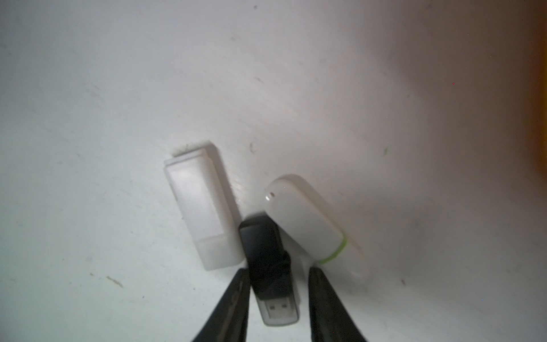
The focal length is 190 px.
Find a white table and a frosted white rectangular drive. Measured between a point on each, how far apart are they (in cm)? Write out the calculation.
White table: at (118, 89), depth ≈ 7.5 cm
Frosted white rectangular drive: at (201, 204), depth ≈ 8.2 cm
Offset in the image plane ≈ 5.3 cm
Depth offset = 8.2 - 7.5 = 0.7 cm
Total distance = sqrt(offset in the image plane^2 + depth offset^2) = sqrt(5.3^2 + 0.7^2) = 5.3 cm
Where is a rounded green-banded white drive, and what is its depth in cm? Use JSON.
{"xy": [305, 216], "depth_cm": 8.3}
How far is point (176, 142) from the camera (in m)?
0.079
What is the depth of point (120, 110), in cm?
7.7
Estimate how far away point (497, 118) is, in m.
0.070
